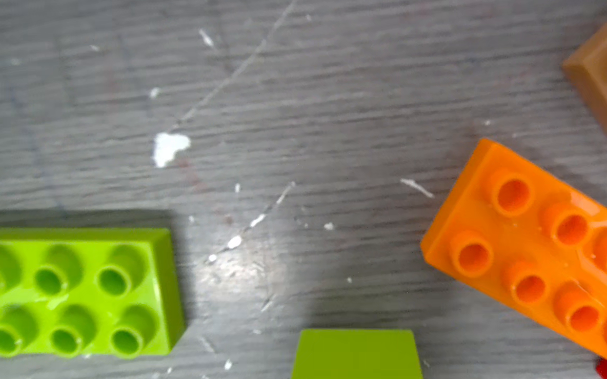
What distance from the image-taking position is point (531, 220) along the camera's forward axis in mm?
73

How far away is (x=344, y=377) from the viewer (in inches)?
3.16

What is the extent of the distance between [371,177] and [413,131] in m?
0.015

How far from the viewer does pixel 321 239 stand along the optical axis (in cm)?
9.4

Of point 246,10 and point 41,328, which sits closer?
point 246,10

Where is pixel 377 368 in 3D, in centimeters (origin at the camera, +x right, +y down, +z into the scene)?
(1.8, 4.0, 8.2)

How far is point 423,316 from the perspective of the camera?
0.309 feet

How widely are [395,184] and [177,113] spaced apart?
0.181 ft

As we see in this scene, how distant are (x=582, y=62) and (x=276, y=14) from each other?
6.6 cm

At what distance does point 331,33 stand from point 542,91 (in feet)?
0.165

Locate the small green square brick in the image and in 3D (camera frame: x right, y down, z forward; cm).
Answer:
(356, 360), at (1.3, 3.9, 8.5)

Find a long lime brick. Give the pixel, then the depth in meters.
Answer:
[40,289], 0.099 meters

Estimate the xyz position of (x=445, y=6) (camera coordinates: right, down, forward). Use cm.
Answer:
(3.1, -3.7, 7.4)

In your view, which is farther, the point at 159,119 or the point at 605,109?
the point at 159,119

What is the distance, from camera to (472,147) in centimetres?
8.0

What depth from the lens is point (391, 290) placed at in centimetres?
9.4

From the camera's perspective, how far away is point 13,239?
102mm

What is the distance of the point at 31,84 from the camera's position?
0.098m

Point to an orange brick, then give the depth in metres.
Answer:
[564, 253], 0.073 metres

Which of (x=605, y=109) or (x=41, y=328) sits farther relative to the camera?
(x=41, y=328)
